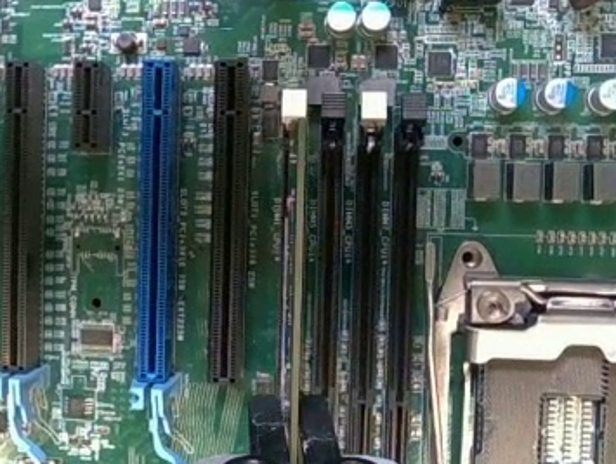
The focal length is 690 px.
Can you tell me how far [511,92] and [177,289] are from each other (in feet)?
0.350

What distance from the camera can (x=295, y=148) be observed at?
19.0cm

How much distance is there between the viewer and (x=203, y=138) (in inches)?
7.71

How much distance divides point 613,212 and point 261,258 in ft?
0.319

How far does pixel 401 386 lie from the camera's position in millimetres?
194

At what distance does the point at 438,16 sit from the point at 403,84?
0.021 metres

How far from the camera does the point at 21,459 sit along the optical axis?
0.653 feet

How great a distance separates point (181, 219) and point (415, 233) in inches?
2.62

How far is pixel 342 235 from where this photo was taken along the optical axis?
7.64 inches

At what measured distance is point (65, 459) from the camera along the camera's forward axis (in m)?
0.199

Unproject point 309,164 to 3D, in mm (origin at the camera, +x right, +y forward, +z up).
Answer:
(0, 194, 19)

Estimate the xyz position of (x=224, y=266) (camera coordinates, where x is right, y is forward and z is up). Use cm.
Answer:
(-2.4, 19.3, -1.0)

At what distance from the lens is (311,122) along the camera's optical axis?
0.632 ft

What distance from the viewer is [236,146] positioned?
0.191 metres

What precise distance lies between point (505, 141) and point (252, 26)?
78 millimetres

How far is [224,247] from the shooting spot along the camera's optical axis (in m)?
0.193

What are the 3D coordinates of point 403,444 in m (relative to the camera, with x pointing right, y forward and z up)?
(0.026, 0.195, -0.059)

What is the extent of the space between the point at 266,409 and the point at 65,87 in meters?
0.113
